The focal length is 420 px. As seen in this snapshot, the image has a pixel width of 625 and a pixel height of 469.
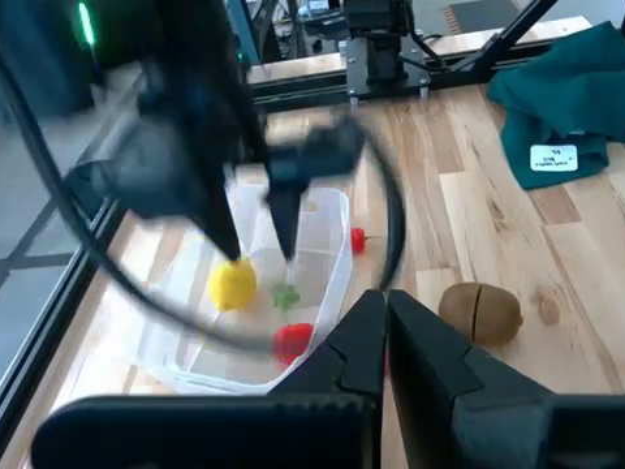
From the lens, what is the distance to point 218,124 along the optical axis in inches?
8.48

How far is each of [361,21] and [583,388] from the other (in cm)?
52.2

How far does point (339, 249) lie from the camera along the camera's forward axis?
456mm

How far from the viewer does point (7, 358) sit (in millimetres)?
1635

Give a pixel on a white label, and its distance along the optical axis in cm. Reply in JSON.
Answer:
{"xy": [554, 158], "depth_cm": 47.4}

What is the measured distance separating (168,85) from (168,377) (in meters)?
0.291

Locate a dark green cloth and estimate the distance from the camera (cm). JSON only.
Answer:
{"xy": [591, 85], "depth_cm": 47.3}

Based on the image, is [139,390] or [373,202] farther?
[373,202]

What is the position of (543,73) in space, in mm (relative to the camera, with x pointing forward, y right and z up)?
(502, 290, 202)

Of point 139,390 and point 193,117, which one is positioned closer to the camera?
point 193,117

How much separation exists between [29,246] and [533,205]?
2.266 metres

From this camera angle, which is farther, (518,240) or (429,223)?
(429,223)

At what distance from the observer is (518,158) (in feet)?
1.610

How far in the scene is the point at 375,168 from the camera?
0.544m

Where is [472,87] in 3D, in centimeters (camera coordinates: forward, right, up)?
(62.8, 24.6, 22.6)

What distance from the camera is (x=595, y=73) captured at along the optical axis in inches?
18.93

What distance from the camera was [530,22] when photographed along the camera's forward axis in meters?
0.567

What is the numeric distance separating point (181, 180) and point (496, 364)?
19.3 cm

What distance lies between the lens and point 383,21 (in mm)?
579
